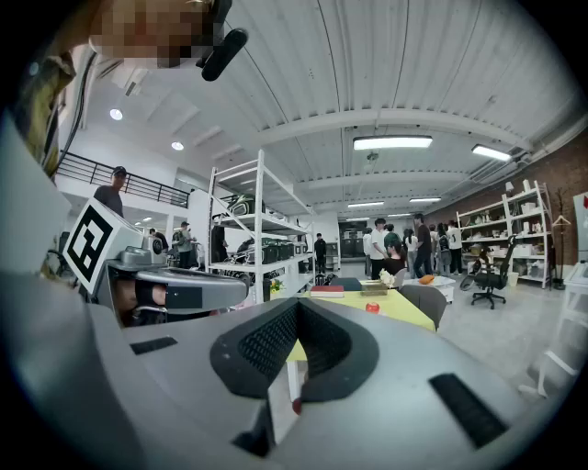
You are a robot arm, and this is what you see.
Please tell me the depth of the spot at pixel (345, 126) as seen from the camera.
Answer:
151 centimetres
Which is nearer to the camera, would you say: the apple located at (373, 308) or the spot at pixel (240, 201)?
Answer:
the apple located at (373, 308)
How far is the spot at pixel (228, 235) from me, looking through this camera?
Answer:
518 centimetres
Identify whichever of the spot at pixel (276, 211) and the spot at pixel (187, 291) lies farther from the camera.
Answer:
the spot at pixel (276, 211)
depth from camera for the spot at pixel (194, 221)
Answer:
578 centimetres
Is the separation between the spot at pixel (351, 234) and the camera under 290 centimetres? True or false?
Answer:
false
